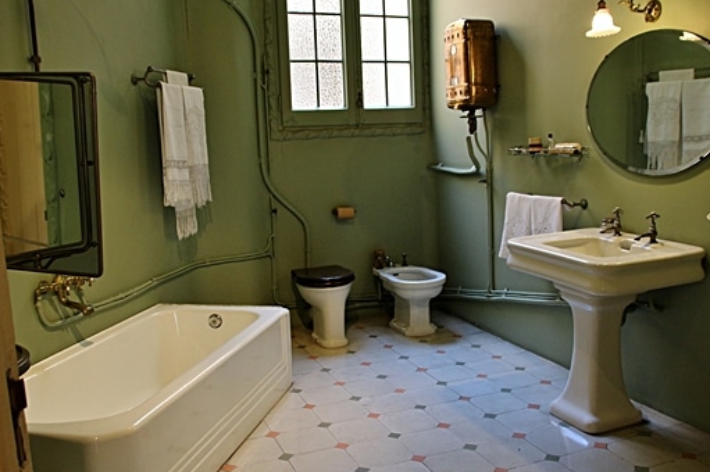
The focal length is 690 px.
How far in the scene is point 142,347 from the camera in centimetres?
363

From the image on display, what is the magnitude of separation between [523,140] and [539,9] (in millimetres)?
764

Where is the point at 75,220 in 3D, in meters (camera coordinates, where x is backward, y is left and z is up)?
(-2.03, 0.82, 0.05)

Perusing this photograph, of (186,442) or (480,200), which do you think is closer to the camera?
(186,442)

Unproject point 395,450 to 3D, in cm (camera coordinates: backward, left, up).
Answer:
(-312, -18, -98)

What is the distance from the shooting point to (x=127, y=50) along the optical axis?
12.4 ft

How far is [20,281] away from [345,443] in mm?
1588

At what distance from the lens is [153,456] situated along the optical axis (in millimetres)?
2478

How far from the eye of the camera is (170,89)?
3.90 m

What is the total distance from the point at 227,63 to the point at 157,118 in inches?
31.3

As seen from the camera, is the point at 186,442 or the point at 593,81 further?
the point at 593,81

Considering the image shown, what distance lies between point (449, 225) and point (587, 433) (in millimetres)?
2316

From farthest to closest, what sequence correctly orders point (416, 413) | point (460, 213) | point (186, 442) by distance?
point (460, 213) → point (416, 413) → point (186, 442)

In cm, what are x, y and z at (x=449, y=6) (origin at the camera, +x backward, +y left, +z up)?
(-491, -67, 163)

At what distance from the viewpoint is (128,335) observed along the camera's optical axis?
3.52 meters

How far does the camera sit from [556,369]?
4.04 metres

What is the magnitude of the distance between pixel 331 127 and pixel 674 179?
259 centimetres

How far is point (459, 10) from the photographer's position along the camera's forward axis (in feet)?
15.7

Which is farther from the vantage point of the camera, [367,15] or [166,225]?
[367,15]

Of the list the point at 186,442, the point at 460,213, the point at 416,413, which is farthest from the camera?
the point at 460,213

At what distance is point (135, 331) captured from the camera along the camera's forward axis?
3586mm

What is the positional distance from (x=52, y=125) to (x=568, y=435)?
2549 mm

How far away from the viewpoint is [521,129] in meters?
4.23
